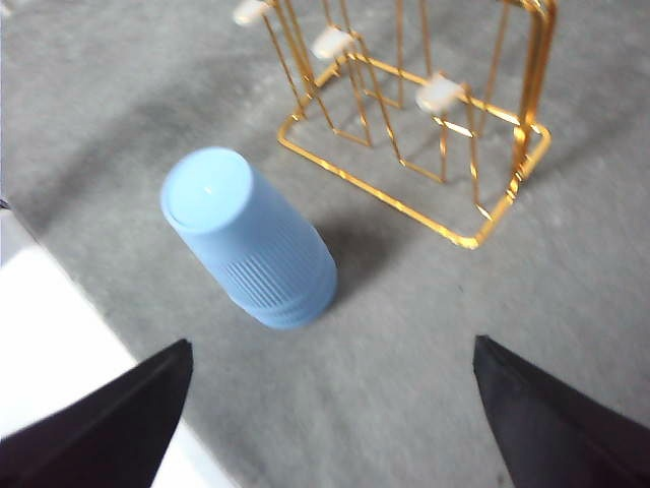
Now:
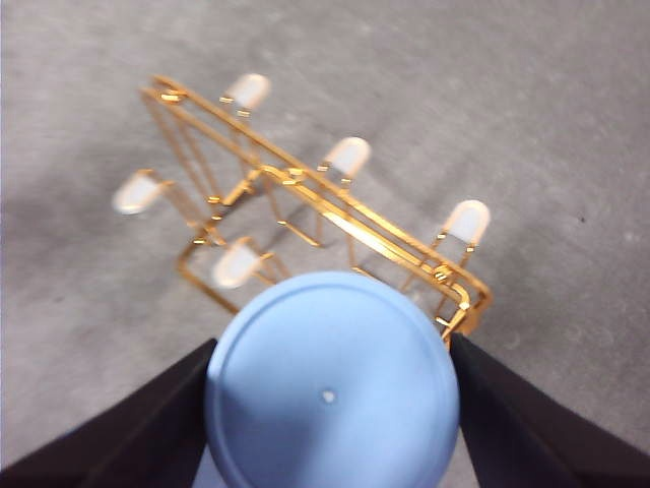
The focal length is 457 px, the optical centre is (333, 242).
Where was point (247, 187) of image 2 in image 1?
[335, 71]
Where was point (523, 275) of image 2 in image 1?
[602, 108]
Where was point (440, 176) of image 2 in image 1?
[514, 39]
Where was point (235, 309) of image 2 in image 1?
[328, 165]
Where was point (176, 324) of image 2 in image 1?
[278, 179]
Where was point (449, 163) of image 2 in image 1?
[522, 28]
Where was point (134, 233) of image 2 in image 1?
[242, 118]
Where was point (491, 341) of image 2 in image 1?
[572, 165]
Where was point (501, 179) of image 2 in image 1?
[574, 34]
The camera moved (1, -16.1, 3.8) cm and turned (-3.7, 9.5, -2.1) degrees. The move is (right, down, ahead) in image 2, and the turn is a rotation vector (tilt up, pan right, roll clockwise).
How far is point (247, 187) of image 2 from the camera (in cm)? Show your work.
Same point in image 1: (335, 71)
Lens distortion: small
With the camera's turn undone = (335, 71) rotated by (3.7, -9.5, 2.1) degrees = (265, 33)
Parallax in y = 33 − 187 = -154 px
Pixels from centre = 33 − 242 = -209 px
Depth = (focal length × move down − pixels from centre × move ahead) / parallax = (457 × (-16.1) − (-209) × 3.8) / (-154) = (-7357.7 − (-794.2)) / (-154) = -6563.5 / (-154) = 42.6 cm
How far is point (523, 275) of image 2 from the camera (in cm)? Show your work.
Same point in image 1: (602, 108)
Lens distortion: small
With the camera's turn undone = (602, 108) rotated by (3.7, -9.5, 2.1) degrees = (517, 95)
Parallax in y = 95 − 275 = -180 px
Pixels from centre = 95 − 242 = -147 px
Depth = (focal length × move down − pixels from centre × move ahead) / parallax = (457 × (-16.1) − (-147) × 3.8) / (-180) = (-7357.7 − (-558.6)) / (-180) = -6799.1 / (-180) = 37.8 cm
